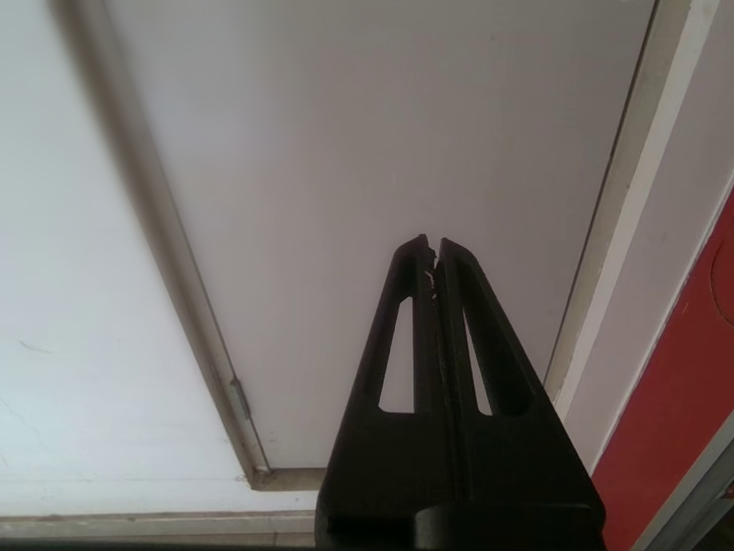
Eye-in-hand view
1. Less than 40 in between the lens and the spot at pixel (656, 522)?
Yes.
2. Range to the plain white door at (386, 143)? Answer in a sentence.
Its depth is about 22.4 in.
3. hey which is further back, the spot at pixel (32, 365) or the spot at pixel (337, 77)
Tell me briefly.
The spot at pixel (32, 365), I'd say.
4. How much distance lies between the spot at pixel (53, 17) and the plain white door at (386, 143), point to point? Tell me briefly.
Around 12.6 in, point to point.
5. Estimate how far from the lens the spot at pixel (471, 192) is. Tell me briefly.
Around 24.0 in.
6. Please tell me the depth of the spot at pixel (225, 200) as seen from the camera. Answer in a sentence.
It's roughly 24.4 in from the lens.
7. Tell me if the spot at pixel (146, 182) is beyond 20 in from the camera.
Yes.
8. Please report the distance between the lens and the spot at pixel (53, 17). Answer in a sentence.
Its depth is about 18.1 in.
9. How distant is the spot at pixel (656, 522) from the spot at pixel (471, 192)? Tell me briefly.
Roughly 21.5 in.
